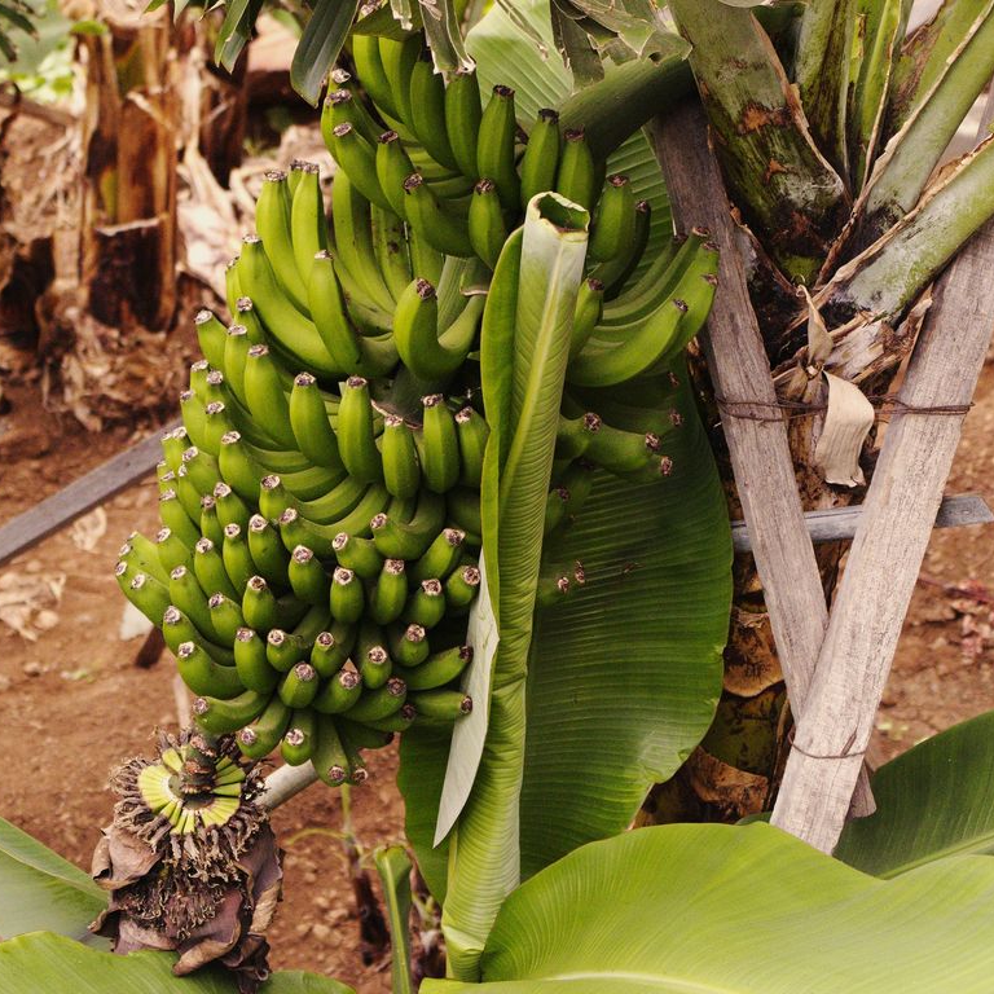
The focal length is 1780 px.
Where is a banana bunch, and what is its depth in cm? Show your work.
Pixel: (385, 412)
Edge pixels: (242, 751), (510, 96)
Apparent size = sqrt((510 - 242)^2 + (751 - 96)^2) = 708 px
Real size ≈ 76.5 cm
Depth = focal length * real size / apparent size = 1780 * 76.5 / 708 = 192.3 cm
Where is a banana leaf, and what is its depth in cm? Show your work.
Pixel: (515, 545)
Edge pixels: (461, 975), (545, 194)
Apparent size = sqrt((545 - 461)^2 + (975 - 194)^2) = 786 px
Real size ≈ 77.9 cm
Depth = focal length * real size / apparent size = 1780 * 77.9 / 786 = 176.4 cm
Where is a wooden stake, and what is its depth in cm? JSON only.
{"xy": [896, 531], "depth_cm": 194.6}
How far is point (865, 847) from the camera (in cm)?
224.4
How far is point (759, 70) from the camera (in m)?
1.88
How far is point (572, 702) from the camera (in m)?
2.21
